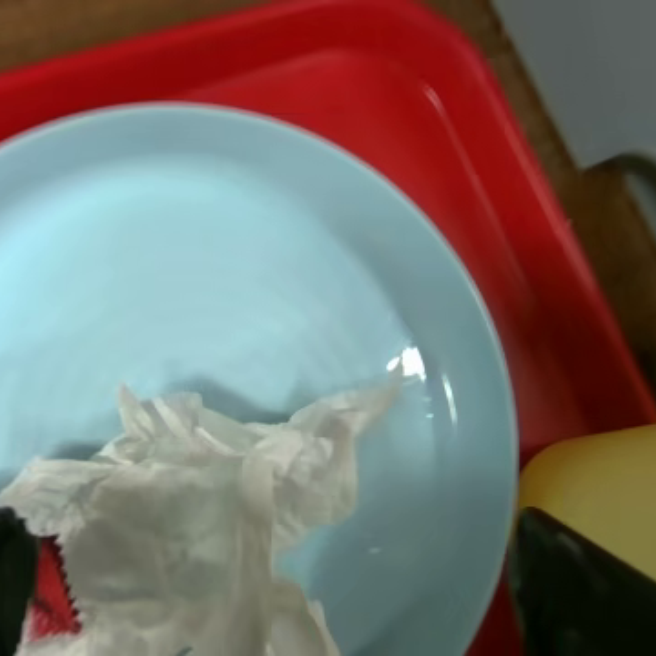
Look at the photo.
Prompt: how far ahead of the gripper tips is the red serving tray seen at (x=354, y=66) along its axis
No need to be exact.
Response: 15 cm

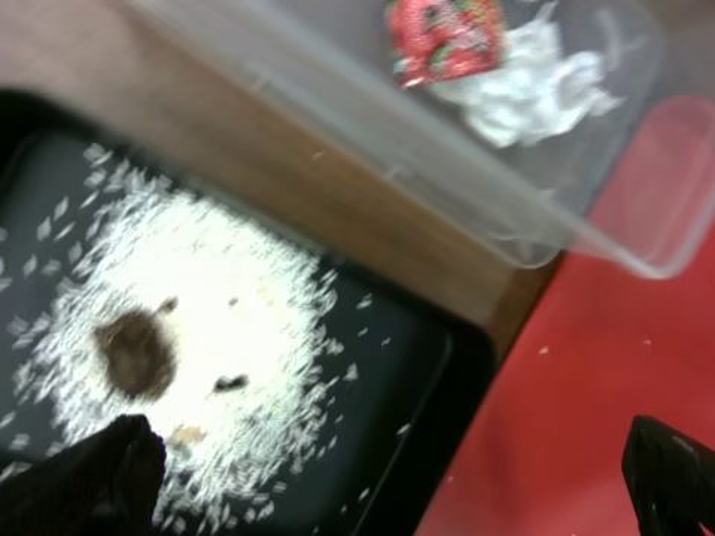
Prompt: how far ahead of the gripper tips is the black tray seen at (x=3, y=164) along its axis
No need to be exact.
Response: 14 cm

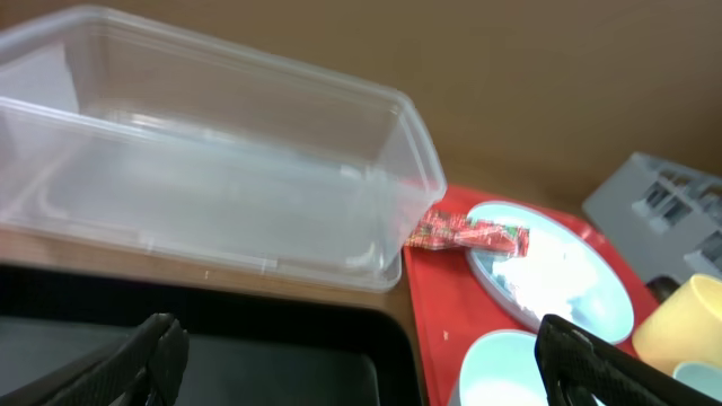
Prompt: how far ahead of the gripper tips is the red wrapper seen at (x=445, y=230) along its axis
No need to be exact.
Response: 23 cm

